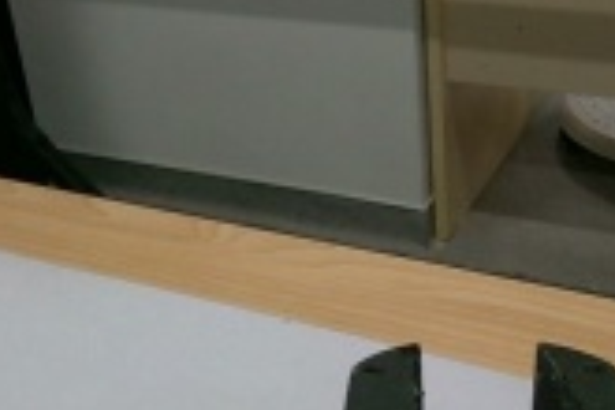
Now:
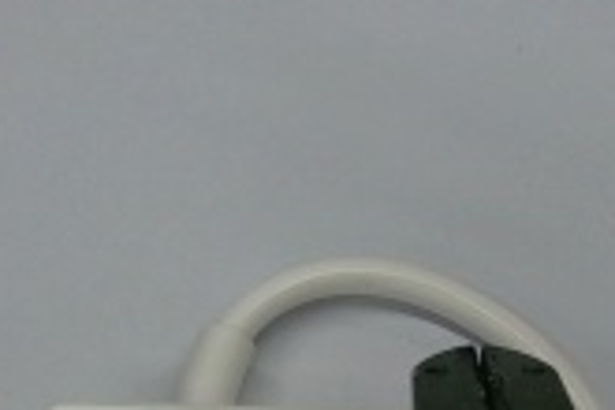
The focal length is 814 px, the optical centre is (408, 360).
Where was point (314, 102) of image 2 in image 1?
out of view
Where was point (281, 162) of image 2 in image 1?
out of view
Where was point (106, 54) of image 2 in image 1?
out of view
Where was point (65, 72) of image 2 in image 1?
out of view
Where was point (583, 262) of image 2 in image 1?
out of view
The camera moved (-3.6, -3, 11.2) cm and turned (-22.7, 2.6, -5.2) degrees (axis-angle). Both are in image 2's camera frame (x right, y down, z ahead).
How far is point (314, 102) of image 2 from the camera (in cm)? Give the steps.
Match in image 1: out of view, so can't triangulate
Depth ≈ 18.8 cm
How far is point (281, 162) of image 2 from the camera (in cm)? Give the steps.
Match in image 1: out of view, so can't triangulate
Depth ≈ 17.9 cm
